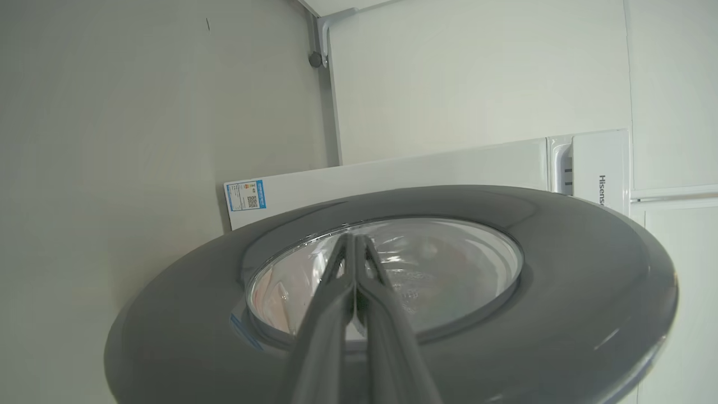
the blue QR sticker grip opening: 6.4 centimetres.
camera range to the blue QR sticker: 62.4 centimetres.
